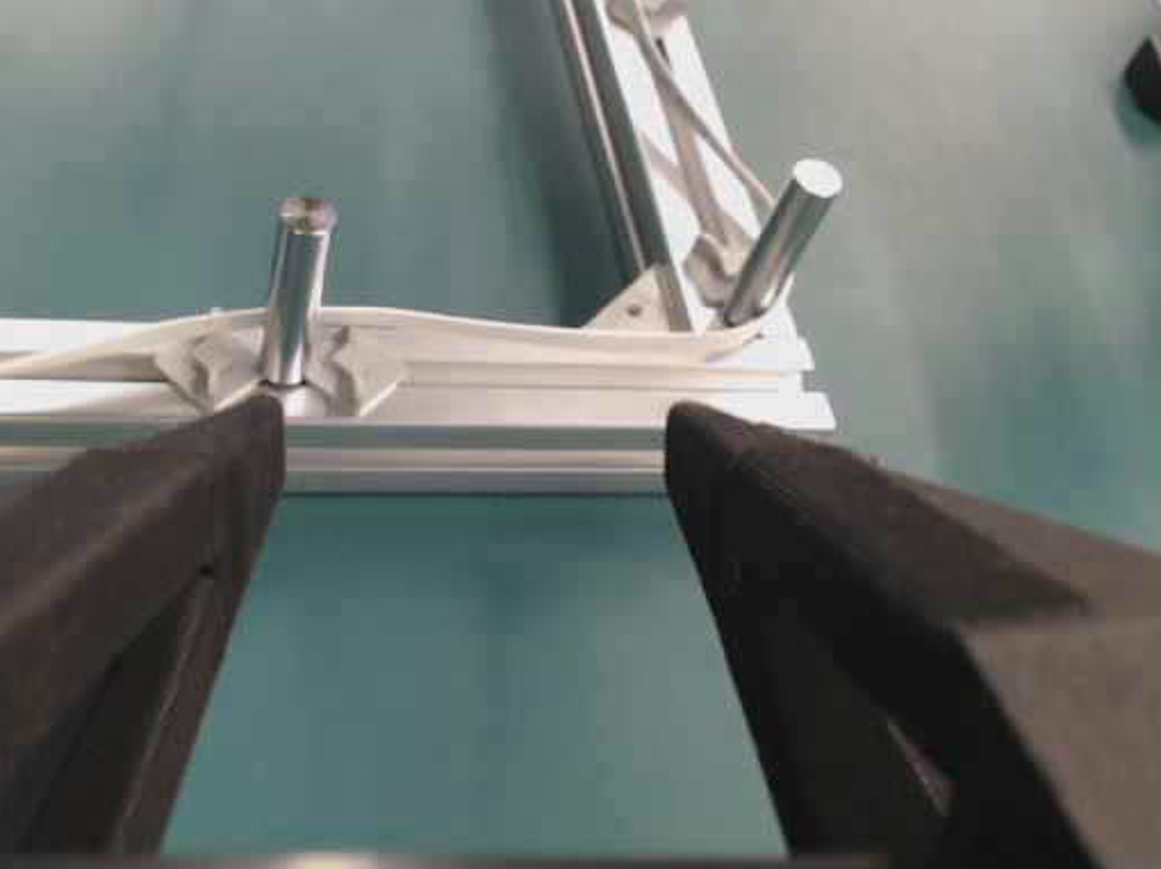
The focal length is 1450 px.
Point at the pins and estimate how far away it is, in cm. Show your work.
Position in the image: (297, 290)
Edges: (268, 289), (323, 296)
Apparent size = √((323 − 268)² + (296 − 289)²) = 55 px
True size ≈ 1.2 cm
Depth = focal length × true size / apparent size = 1450 × 1.2 / 55 = 31.6 cm
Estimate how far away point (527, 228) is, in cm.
43.5
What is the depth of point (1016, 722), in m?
0.087
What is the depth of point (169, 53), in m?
0.456
